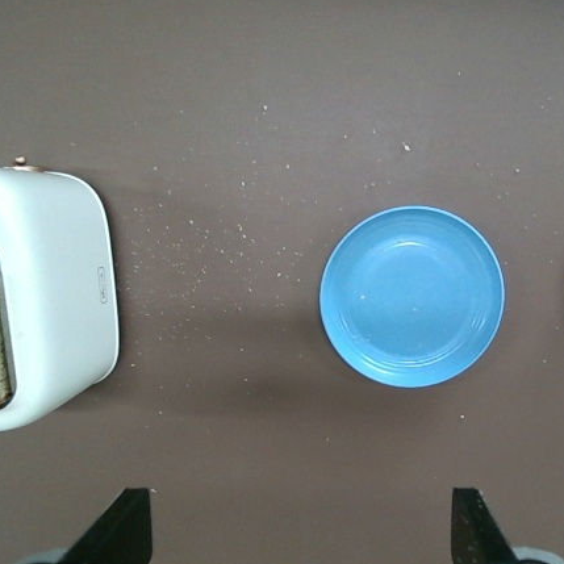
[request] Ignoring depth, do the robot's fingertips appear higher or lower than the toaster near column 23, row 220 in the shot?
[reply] In the shot, the robot's fingertips appear lower than the toaster near column 23, row 220.
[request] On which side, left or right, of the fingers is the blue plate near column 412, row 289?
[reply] Measured against the claw, the blue plate near column 412, row 289 lies right.
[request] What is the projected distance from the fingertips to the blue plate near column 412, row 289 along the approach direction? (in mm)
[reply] Counting only the direction the gripper points, the blue plate near column 412, row 289 is ahead of the jaw tips by 404 mm.
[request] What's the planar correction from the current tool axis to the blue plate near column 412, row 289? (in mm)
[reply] The in-plane displacement from the gripper axis to the blue plate near column 412, row 289 amounts to 94 mm to the right and 44 mm up.
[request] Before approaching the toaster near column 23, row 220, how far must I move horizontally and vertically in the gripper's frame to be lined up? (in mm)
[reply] The sideways and vertical offset from the gripper's axis to the toaster near column 23, row 220 is 240 mm to the left and 109 mm up.
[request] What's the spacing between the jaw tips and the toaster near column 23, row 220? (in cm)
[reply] The Euclidean distance from the gripper fingertips to the toaster near column 23, row 220 is 36.2 cm.
